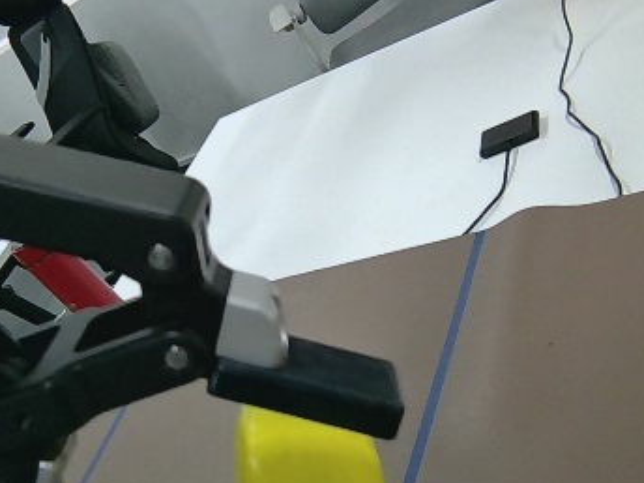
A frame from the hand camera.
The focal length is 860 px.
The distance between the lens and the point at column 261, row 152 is 150.7 centimetres.
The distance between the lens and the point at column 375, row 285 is 83.3 centimetres.
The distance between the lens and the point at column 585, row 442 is 56.7 centimetres.
